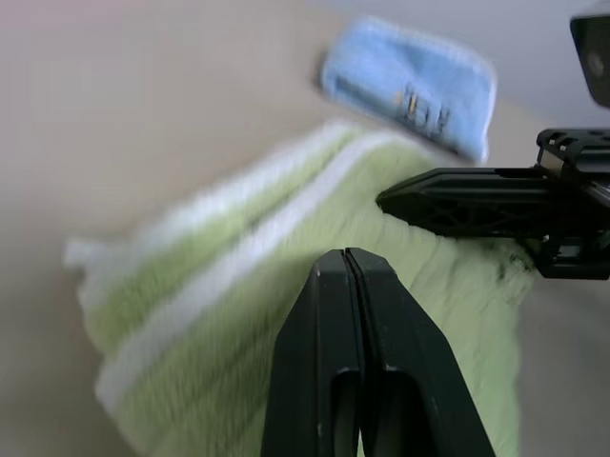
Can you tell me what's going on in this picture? Black gripper fingers are at a pale green cloth with white stripes, with a smaller blue cloth lying behind it on a plain surface.
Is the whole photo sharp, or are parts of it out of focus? Parts of it are out of focus, with the background looking quite blurry.
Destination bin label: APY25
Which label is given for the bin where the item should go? The destination bin label is APY25.
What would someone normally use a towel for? Drying or wiping things
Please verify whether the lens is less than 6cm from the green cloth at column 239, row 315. no
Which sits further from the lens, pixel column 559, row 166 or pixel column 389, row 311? pixel column 559, row 166
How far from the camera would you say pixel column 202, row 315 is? 8.6cm
